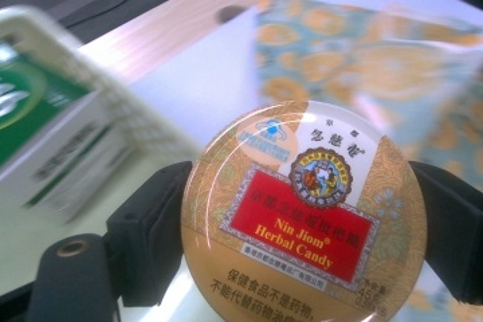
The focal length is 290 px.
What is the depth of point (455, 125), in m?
0.307
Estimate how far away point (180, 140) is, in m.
0.172
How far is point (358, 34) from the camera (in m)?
0.358
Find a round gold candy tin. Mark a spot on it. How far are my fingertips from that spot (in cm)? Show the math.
Where the fingertips would meet: at (294, 180), depth ≈ 11.4 cm
Round gold candy tin: at (303, 211), depth ≈ 7.2 cm
Forward = object depth − fingertip depth = 7.2 − 11.4 = -4.2 cm
Right of the fingertips ≈ -0.1 cm
Down from the fingertips ≈ 0.5 cm
Straight-line distance = √(forward² + right² + down²) = √((-4.2)² + (-0.1)² + 0.5²) = 4.2 cm
